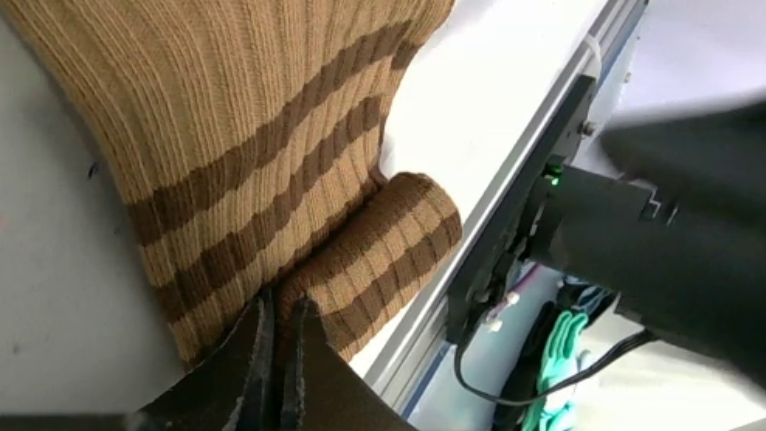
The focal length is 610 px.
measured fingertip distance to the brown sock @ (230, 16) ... 0.080 metres.
